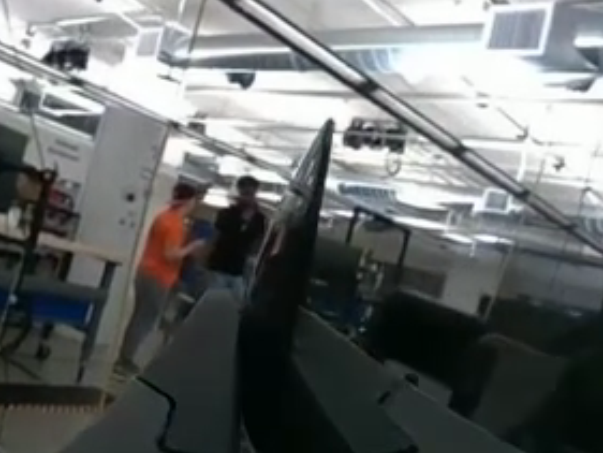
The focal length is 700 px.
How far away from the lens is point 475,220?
5723 mm

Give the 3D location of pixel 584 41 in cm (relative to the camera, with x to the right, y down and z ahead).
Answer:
(142.3, -95.0, 380.0)

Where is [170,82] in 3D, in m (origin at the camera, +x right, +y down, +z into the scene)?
(-1.069, -1.164, 5.509)

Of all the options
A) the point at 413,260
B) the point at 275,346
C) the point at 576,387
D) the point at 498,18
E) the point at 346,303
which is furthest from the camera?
the point at 413,260

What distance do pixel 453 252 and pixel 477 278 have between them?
0.862ft

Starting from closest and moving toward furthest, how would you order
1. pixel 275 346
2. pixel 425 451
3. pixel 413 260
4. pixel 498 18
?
1. pixel 425 451
2. pixel 275 346
3. pixel 498 18
4. pixel 413 260

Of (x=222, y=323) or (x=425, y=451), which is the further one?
(x=222, y=323)

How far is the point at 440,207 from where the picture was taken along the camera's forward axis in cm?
570.4

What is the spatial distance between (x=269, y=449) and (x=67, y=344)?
5.423 metres

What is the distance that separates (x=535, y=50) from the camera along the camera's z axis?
386.7 centimetres

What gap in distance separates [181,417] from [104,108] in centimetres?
583.9

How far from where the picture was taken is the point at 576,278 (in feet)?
18.553

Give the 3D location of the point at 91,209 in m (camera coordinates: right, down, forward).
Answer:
(-1.732, -0.138, 5.522)

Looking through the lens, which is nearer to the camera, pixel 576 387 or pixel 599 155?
pixel 576 387

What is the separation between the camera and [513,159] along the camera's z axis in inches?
222.66

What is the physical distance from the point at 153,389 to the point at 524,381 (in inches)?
7.16

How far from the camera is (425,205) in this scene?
18.649 feet

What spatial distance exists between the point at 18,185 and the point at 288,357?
3.468 m

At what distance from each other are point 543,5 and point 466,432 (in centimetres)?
428.1

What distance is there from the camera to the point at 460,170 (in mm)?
5714

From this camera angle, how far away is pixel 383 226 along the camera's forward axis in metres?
5.644

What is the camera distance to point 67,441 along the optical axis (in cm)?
358.9
